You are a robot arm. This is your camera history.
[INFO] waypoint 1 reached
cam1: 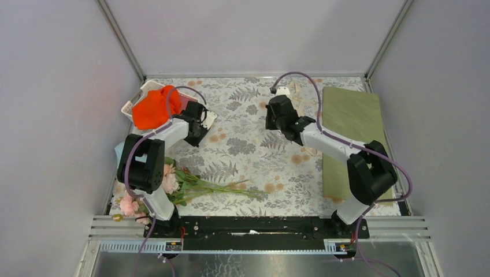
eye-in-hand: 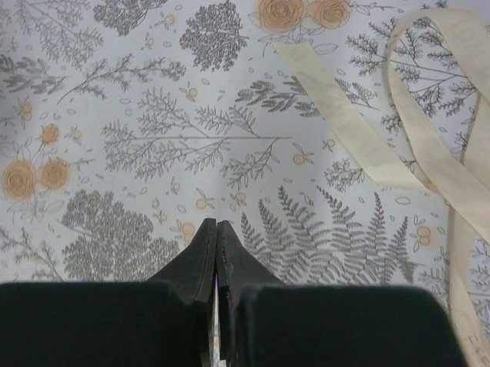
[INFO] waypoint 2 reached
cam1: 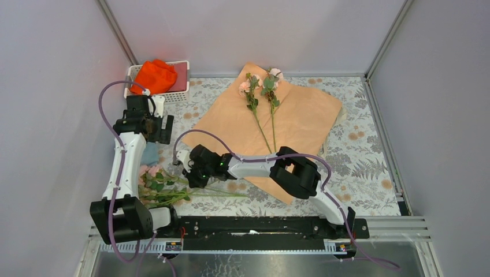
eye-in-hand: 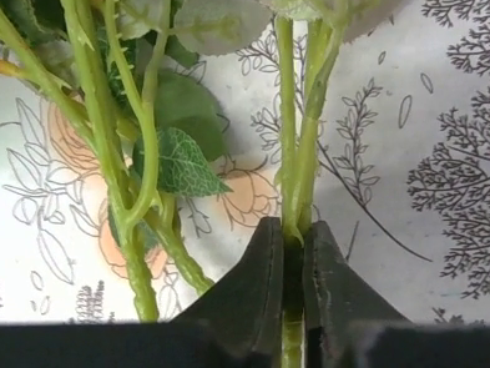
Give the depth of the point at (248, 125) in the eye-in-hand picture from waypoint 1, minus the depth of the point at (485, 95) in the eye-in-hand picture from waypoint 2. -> 14 cm.
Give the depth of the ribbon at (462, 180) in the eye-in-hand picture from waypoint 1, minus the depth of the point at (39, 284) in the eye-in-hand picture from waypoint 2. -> 5 cm.
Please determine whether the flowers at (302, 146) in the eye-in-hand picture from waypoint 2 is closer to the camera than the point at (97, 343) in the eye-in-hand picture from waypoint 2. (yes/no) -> No.
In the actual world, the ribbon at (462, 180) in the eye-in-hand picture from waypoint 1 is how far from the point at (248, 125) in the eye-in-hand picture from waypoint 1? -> 16 cm.
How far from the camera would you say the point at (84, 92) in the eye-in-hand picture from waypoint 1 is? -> 30 cm.
